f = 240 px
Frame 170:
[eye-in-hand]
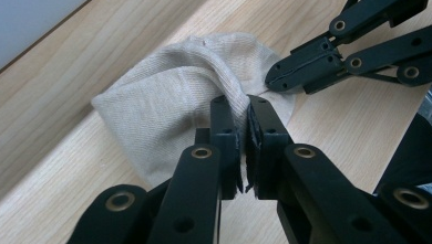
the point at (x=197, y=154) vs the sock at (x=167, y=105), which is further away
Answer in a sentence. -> That would be the sock at (x=167, y=105).
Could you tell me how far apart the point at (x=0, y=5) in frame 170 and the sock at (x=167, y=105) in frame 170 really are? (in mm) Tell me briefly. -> 101 millimetres or so.
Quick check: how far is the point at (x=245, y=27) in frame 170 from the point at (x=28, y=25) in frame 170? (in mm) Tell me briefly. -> 122 millimetres or so.
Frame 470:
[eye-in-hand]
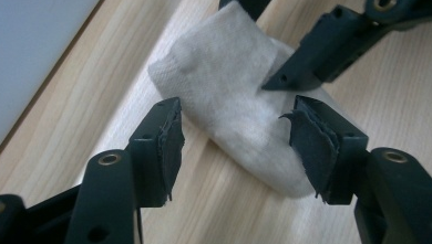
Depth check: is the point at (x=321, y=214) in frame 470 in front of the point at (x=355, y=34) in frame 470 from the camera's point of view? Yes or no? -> No
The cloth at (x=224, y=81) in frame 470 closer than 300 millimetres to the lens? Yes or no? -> Yes
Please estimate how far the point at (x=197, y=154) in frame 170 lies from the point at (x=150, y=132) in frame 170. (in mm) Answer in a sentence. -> They're about 43 millimetres apart.
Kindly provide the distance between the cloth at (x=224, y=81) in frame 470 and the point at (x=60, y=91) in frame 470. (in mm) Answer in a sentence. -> The distance is about 99 millimetres.
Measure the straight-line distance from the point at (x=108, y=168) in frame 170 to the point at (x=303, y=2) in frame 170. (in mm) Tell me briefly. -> Straight line: 172 millimetres.
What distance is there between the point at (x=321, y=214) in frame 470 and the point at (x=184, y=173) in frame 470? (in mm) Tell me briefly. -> Roughly 71 millimetres.
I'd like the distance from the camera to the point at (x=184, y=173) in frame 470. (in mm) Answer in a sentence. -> I'd say 124 millimetres.
